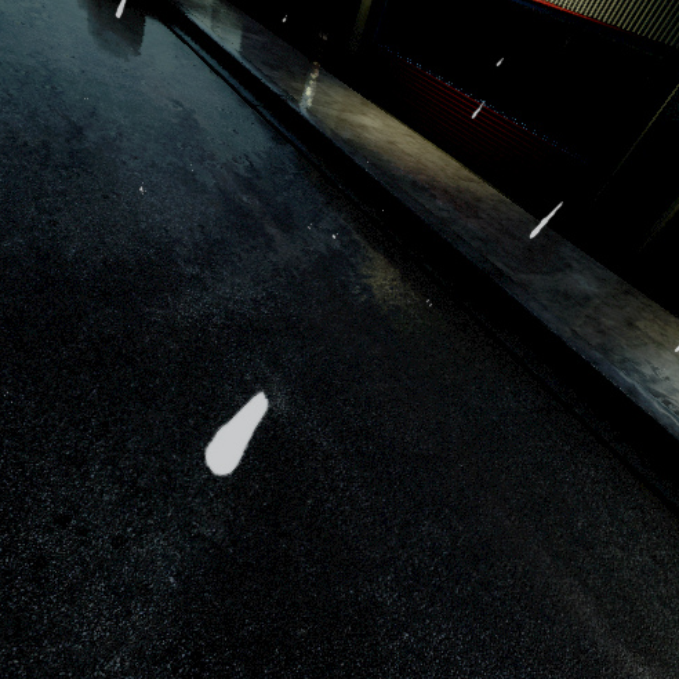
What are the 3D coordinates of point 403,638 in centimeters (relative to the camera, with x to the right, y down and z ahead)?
(29, 136, 193)

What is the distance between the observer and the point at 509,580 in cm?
234

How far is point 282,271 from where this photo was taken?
395 centimetres

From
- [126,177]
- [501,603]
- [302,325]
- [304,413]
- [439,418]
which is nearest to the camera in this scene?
[501,603]

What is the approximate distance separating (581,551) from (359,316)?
2.30m

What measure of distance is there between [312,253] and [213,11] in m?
11.0

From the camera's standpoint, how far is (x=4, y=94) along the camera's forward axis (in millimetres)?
4748

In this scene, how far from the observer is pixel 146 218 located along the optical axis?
3.85m

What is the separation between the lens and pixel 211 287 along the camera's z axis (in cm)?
342

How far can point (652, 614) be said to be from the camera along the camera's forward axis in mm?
2474

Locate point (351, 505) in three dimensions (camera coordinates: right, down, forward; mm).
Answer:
(64, 912, 2360)

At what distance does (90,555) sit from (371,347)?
92.2 inches

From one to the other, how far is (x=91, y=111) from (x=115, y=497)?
4955 mm

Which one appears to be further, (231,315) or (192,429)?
(231,315)

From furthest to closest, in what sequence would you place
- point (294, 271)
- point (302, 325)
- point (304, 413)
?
point (294, 271)
point (302, 325)
point (304, 413)

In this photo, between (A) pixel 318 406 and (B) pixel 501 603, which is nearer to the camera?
(B) pixel 501 603

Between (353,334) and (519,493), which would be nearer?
(519,493)

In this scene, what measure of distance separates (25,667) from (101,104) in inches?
231

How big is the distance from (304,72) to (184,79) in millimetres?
3362

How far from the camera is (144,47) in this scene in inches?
315

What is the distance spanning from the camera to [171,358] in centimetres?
274

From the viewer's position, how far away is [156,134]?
5299mm

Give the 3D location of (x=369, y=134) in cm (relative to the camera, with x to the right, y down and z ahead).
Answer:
(50, -341, 762)
